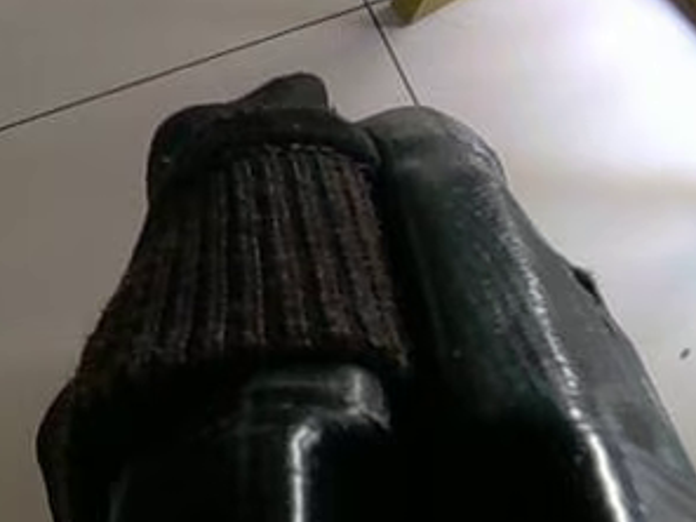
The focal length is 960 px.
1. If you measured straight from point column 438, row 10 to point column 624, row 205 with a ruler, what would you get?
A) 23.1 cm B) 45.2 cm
A) 23.1 cm
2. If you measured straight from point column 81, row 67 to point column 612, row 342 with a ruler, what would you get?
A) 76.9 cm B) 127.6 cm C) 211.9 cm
A) 76.9 cm
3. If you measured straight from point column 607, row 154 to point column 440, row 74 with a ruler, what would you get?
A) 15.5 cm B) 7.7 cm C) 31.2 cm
A) 15.5 cm
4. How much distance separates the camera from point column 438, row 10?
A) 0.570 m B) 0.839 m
B) 0.839 m
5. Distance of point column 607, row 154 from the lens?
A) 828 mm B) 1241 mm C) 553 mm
A) 828 mm
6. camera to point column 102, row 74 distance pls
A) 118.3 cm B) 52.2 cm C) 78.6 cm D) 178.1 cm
C) 78.6 cm
